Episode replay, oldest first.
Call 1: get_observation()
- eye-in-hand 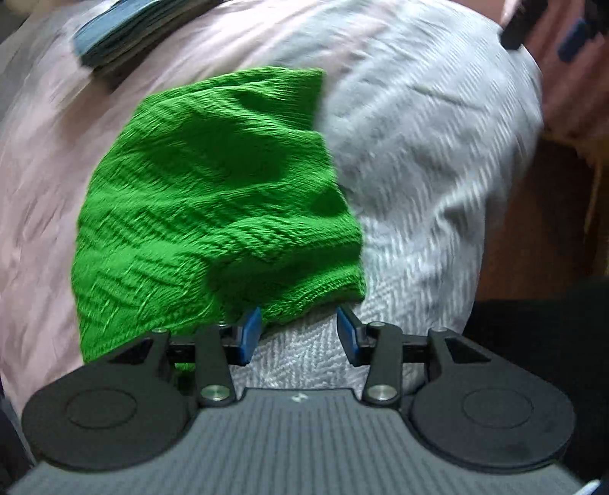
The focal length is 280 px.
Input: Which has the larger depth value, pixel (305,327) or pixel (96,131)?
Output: Pixel (96,131).
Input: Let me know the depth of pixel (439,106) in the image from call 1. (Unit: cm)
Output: Approximately 21.3 cm.
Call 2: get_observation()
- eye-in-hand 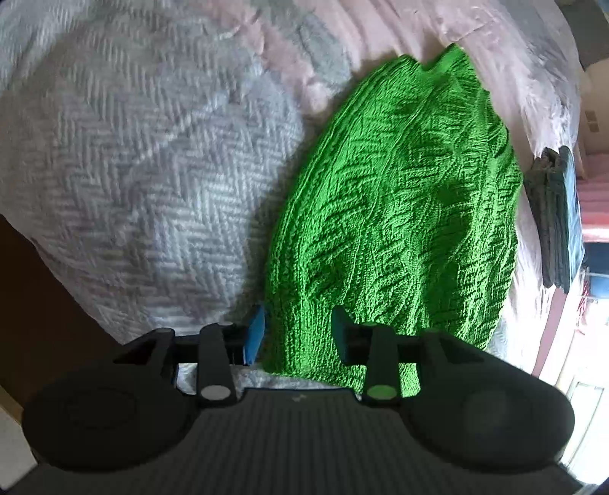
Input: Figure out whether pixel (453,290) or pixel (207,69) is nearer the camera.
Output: Pixel (207,69).
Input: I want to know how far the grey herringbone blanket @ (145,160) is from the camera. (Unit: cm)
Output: Approximately 15.9 cm.
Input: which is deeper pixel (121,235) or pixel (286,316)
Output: Pixel (286,316).
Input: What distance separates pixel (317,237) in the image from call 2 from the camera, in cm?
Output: Approximately 21.0 cm.
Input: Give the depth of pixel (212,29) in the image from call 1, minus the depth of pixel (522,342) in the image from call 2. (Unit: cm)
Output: -15.0 cm.
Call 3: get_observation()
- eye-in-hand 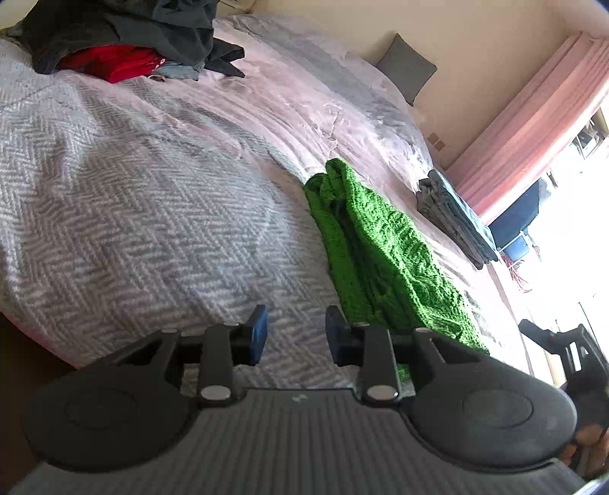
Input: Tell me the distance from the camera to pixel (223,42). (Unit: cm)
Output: Approximately 54.4 cm.
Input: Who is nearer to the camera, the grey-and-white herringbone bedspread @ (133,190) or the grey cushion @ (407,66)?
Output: The grey-and-white herringbone bedspread.
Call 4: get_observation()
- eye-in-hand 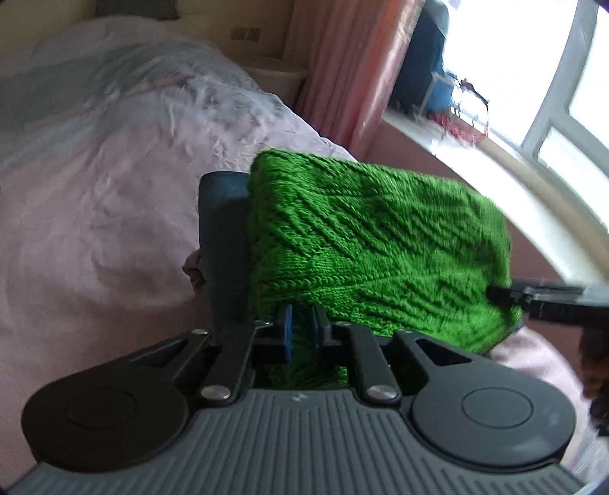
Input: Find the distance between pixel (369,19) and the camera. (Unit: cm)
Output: Approximately 81.6 cm.
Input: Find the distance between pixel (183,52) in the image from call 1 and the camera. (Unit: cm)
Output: Approximately 31.6 cm.
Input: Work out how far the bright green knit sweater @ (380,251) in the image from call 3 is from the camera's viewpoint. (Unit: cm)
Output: Approximately 22.7 cm.
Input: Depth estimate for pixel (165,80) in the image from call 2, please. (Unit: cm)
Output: Approximately 16.5 cm.
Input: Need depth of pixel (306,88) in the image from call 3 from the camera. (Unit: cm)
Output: Approximately 88.8 cm.
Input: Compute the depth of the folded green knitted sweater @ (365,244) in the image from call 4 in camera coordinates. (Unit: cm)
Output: Approximately 19.3 cm.
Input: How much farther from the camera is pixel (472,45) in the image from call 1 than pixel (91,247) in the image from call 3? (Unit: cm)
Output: 8.7 cm.
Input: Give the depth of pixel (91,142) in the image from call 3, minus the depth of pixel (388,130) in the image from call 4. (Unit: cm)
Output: -89.3 cm.
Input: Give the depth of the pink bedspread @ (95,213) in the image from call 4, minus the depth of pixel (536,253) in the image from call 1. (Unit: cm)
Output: -54.1 cm.
